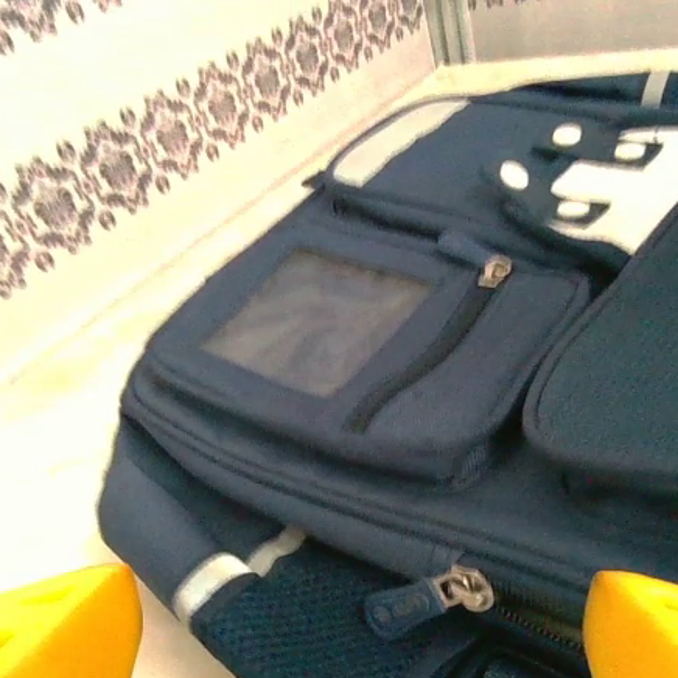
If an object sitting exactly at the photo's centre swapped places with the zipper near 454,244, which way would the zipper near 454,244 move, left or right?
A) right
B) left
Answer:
B)
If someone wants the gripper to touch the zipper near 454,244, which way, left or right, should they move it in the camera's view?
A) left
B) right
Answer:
B)
